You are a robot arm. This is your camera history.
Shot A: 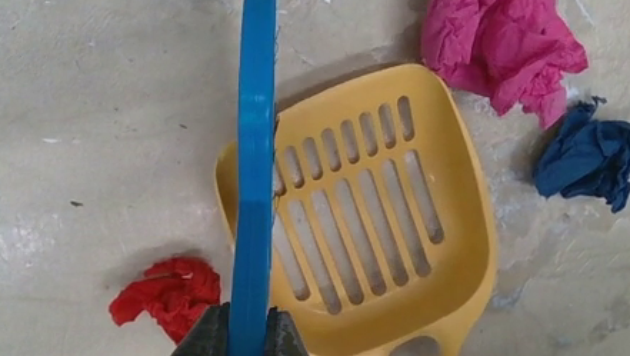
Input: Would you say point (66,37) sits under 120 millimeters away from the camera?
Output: no
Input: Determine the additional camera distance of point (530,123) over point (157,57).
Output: 51 millimeters
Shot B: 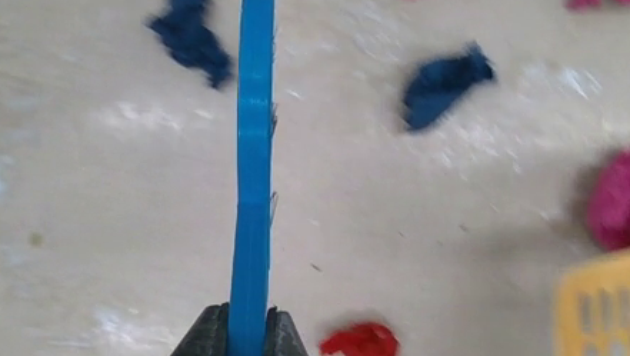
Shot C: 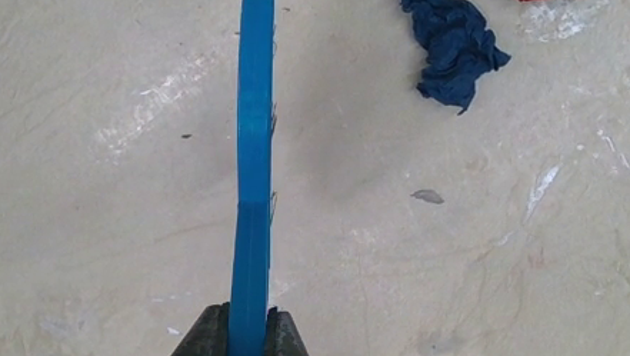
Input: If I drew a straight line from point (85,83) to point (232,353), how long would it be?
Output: 207 millimeters
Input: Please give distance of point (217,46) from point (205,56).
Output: 7 millimeters
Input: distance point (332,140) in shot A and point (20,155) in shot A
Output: 122 millimeters
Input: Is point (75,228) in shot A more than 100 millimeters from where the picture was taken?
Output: yes
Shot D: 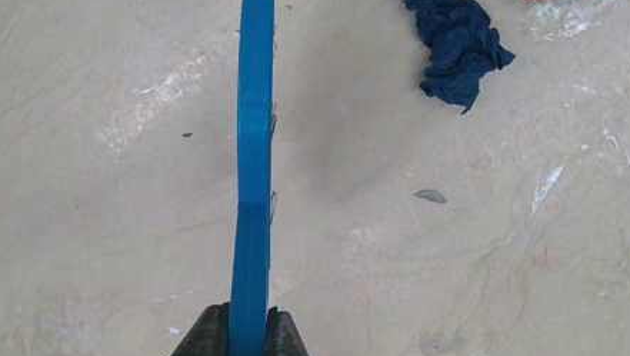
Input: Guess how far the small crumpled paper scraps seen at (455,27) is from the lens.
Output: 251 millimeters
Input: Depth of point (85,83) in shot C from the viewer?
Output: 283 millimeters
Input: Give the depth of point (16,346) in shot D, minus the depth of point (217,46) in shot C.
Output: 45 millimeters
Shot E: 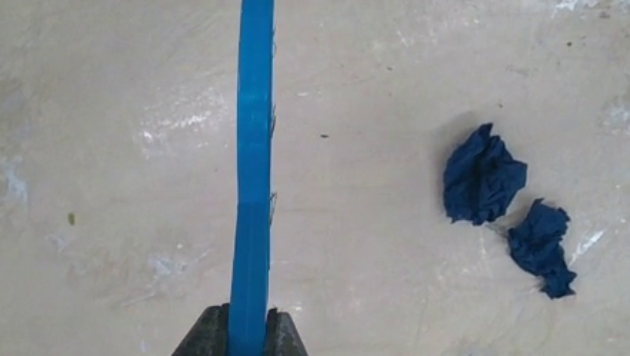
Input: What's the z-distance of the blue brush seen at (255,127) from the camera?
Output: 145 millimeters
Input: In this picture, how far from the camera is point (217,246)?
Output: 379 millimeters
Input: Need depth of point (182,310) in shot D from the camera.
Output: 310 millimeters
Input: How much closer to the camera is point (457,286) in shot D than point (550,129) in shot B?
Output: 59 millimeters
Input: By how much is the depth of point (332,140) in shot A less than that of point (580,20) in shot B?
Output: 101 millimeters
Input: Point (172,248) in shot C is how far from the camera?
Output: 303 millimeters
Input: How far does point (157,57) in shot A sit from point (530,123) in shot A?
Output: 166 millimeters
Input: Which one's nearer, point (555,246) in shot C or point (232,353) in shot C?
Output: point (232,353) in shot C
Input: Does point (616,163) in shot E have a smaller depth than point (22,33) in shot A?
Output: no
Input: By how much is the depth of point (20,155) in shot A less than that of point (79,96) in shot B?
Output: 125 millimeters
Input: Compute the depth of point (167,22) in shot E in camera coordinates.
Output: 363 millimeters
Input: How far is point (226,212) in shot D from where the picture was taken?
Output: 294 millimeters
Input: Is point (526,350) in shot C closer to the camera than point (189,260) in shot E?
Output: yes
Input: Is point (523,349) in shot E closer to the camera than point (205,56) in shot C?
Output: no
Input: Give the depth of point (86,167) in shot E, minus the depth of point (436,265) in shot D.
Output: 84 millimeters
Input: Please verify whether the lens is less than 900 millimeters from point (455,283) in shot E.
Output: yes
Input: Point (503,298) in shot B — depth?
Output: 362 millimeters
